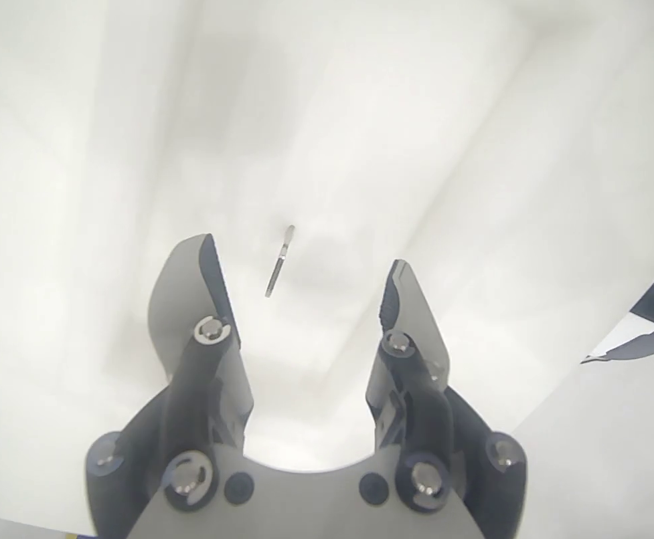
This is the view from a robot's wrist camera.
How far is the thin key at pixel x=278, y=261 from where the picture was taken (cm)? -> 17.9 centimeters from the camera.
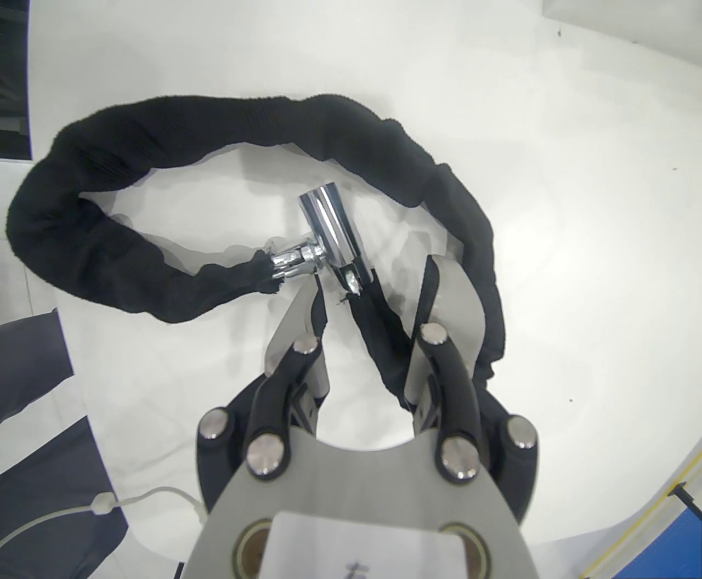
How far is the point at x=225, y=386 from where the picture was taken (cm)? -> 14.7 centimeters from the camera.
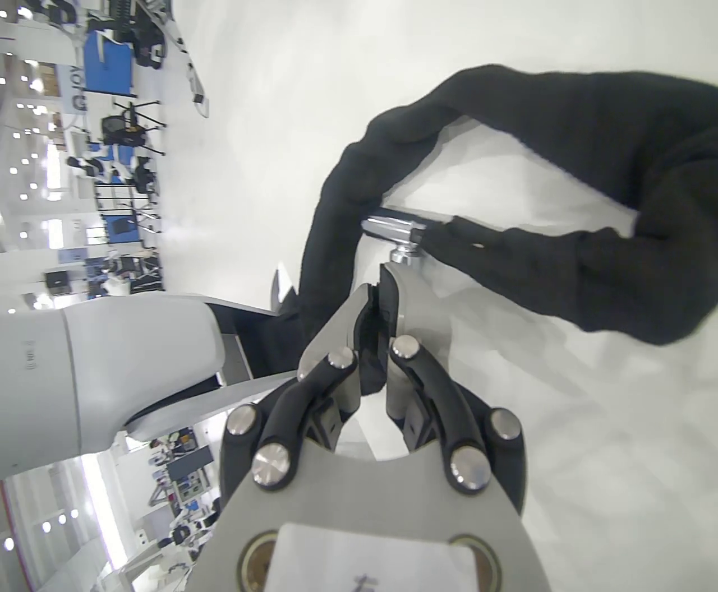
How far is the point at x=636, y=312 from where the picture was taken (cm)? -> 7.5 centimeters from the camera.
